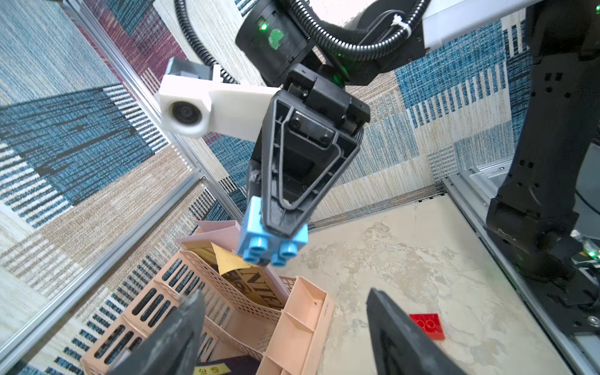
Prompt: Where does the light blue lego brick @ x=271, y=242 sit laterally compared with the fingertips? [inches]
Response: left: 0.4

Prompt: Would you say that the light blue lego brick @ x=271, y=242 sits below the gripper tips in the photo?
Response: no

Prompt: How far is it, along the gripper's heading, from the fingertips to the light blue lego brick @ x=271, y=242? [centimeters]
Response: 2.6

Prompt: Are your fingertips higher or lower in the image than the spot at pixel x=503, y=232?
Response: lower

